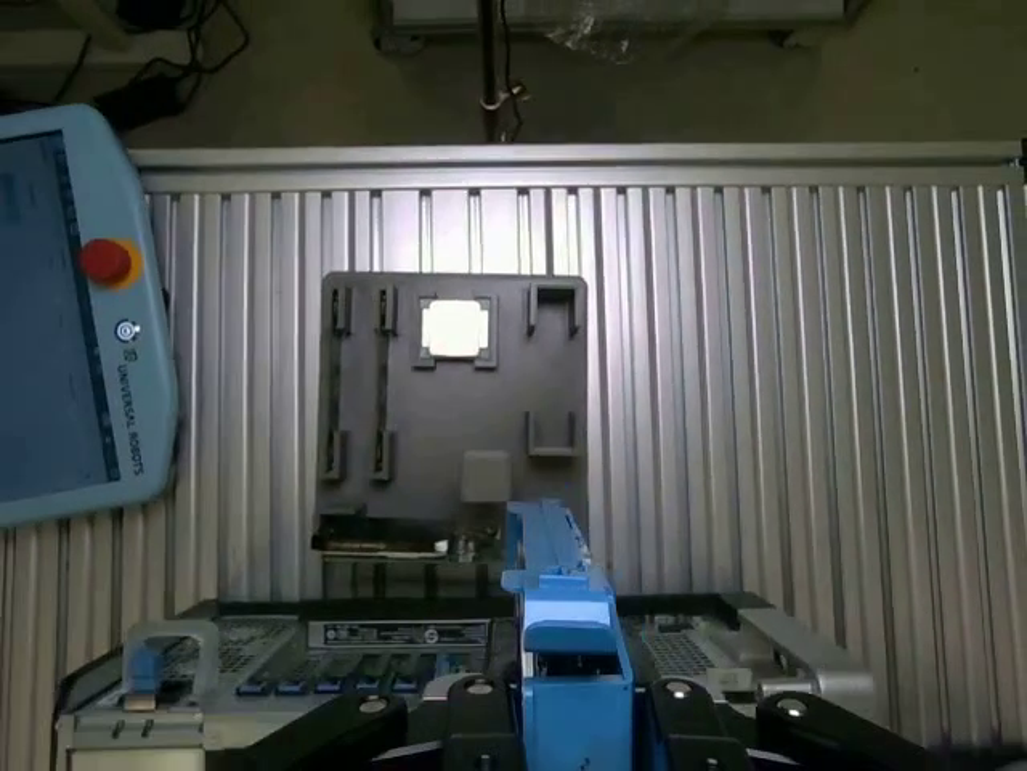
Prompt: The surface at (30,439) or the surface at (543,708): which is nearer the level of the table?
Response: the surface at (30,439)

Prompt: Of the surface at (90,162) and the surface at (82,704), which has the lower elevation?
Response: the surface at (90,162)

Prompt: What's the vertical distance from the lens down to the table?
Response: 19.4 inches

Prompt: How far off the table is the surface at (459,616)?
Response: 0.6 inches

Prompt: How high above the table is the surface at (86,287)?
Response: 1.4 inches

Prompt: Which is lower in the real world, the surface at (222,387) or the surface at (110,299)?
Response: the surface at (222,387)

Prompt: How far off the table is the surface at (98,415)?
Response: 1.1 inches

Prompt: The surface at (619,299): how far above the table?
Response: 0.0 inches

